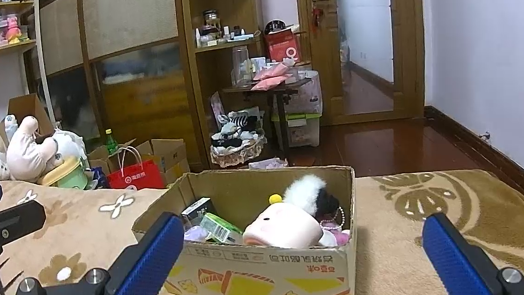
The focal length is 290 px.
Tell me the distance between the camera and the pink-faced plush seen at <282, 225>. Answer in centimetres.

25.4 centimeters

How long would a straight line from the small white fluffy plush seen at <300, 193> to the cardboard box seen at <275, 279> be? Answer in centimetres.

11.0 centimeters

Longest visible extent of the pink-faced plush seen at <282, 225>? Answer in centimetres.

6.6 centimeters

